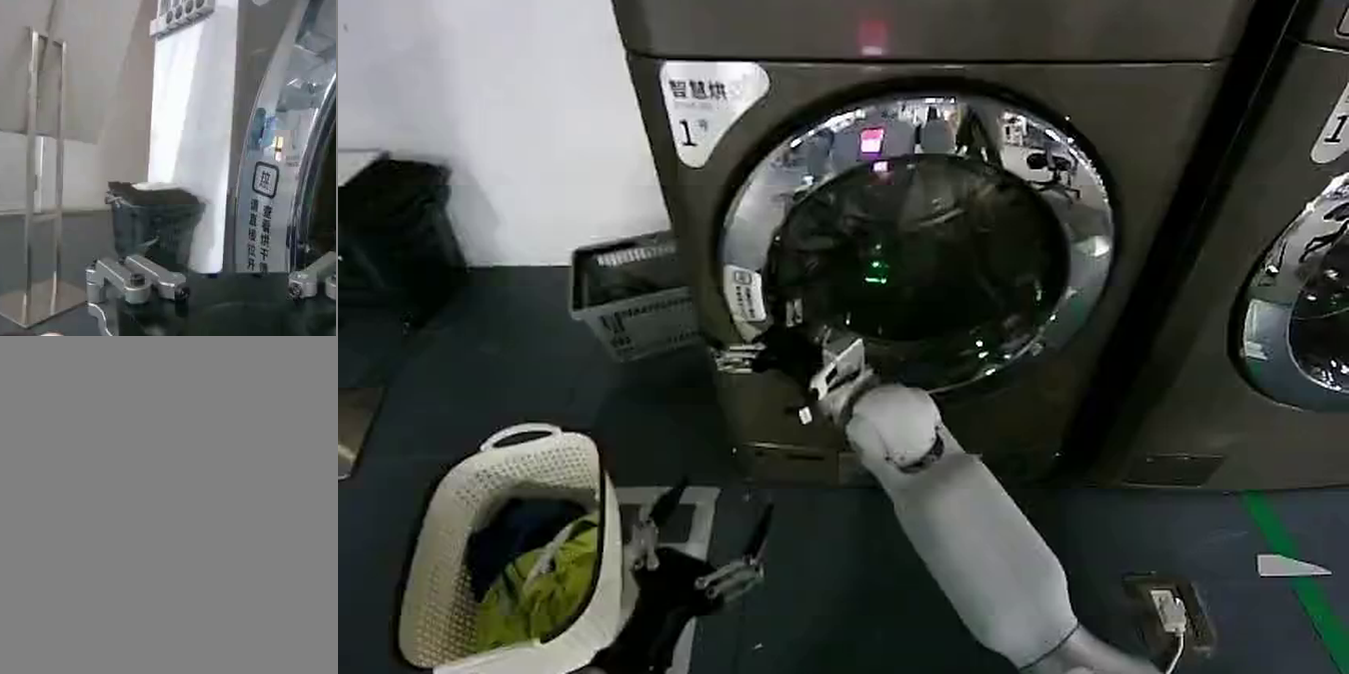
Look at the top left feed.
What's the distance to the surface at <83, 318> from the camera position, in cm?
Around 114.9 centimeters.
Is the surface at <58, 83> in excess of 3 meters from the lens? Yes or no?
no
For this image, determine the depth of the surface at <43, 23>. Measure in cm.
About 118.4 centimeters from the camera.
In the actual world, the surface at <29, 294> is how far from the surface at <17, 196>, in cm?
It's about 176.9 centimeters.
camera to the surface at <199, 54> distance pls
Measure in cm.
Close to 158.0 centimeters.
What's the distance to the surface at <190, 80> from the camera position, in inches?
About 64.6 inches from the camera.
